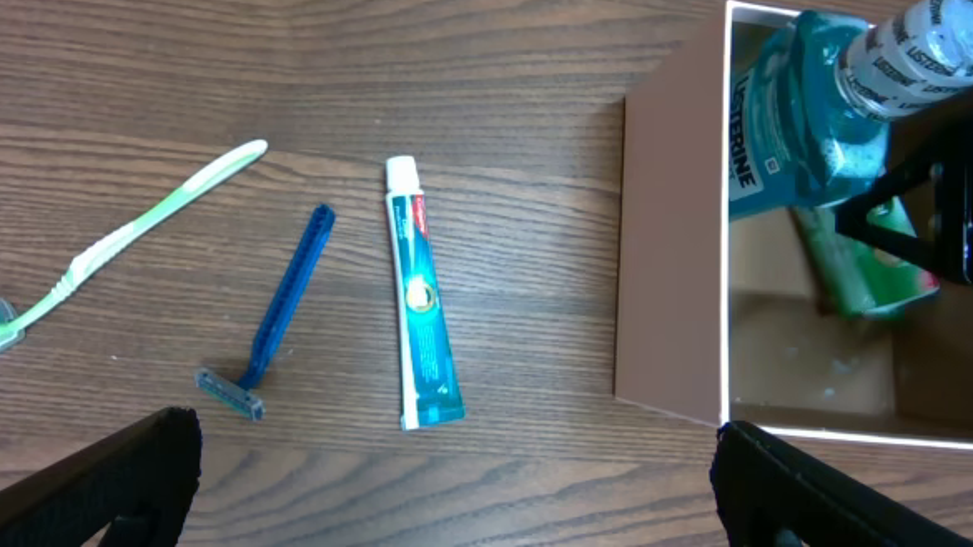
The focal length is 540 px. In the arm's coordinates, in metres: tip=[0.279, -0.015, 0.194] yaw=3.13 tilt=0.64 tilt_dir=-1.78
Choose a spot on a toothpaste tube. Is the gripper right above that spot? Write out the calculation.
Toothpaste tube: pixel (428, 383)
Where the gripper would land: (399, 374)
Offset right in the image: about 0.014 m
Offset up in the image: about -0.004 m
Image right, in the arm's axes = (cos(yaw), sin(yaw)) = (cos(3.13), sin(3.13)) = (-1.000, 0.012)
Image up, in the arm's axes = (-sin(yaw), cos(yaw)) = (-0.012, -1.000)
Move = offset right * image right + offset up * image up = 0.014 * (-1.000, 0.012) + (-0.004) * (-0.012, -1.000) = (-0.014, 0.004) m
Target = tip + move = (0.279, -0.015) + (-0.014, 0.004) = (0.265, -0.011) m
Length of the move = sqrt((-0.014)^2 + 0.004^2) = 0.015 m
Lined up (within 0.02 m)? 0.015 < 0.02, so yes
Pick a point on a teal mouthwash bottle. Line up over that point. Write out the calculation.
Teal mouthwash bottle: pixel (842, 75)
Where the gripper would land: (399, 374)
Offset right in the image: about 0.148 m
Offset up in the image: about 0.112 m
Image right, in the arm's axes = (cos(yaw), sin(yaw)) = (cos(3.13), sin(3.13)) = (-1.000, 0.012)
Image up, in the arm's axes = (-sin(yaw), cos(yaw)) = (-0.012, -1.000)
Move = offset right * image right + offset up * image up = 0.148 * (-1.000, 0.012) + 0.112 * (-0.012, -1.000) = (-0.149, -0.110) m
Target = tip + move = (0.279, -0.015) + (-0.149, -0.110) = (0.130, -0.125) m
Length of the move = sqrt((-0.149)^2 + (-0.110)^2) = 0.185 m
Lined up before the move (within 0.02 m)? 0.185 >= 0.02, so no
